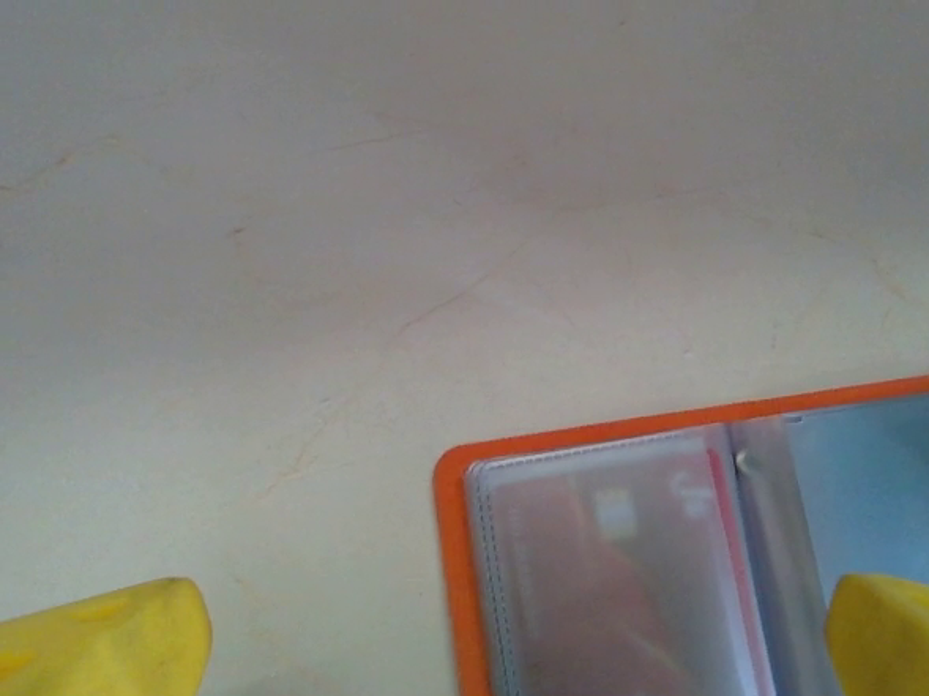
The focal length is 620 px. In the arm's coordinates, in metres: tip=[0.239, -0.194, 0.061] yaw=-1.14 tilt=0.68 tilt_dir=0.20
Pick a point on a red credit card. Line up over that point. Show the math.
Red credit card: pixel (631, 616)
Spot straight below the gripper: (479, 577)
Error right in the picture ≈ 0.035 m
Error up in the picture ≈ -0.010 m
Picture right, in the arm's axes = (cos(yaw), sin(yaw)) = (cos(-1.14), sin(-1.14)) = (0.418, -0.909)
Picture up, in the arm's axes = (-sin(yaw), cos(yaw)) = (0.909, 0.418)
Move = error right * picture right + error up * picture up = 0.035 * (0.418, -0.909) + (-0.010) * (0.909, 0.418) = (0.006, -0.036) m
Target = tip + move = (0.239, -0.194) + (0.006, -0.036) = (0.245, -0.230) m
Distance to move = sqrt(0.006^2 + (-0.036)^2) = 0.036 m
Already lined up (within 0.02 m)? 0.036 >= 0.02, so no
